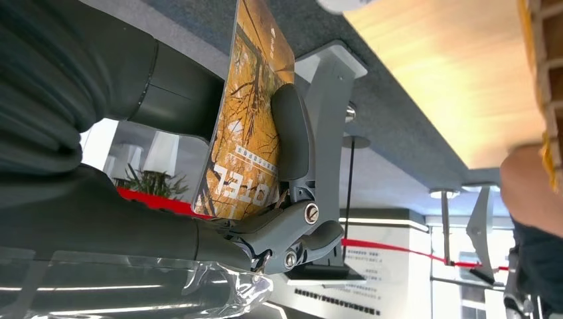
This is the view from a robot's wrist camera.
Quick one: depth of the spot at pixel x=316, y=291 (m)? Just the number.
6.3

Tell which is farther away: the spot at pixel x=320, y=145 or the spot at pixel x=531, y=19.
spot at pixel x=320, y=145

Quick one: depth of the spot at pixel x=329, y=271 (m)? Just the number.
1.2

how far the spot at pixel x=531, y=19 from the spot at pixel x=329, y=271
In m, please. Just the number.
1.2

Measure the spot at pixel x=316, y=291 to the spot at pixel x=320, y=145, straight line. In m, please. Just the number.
5.8

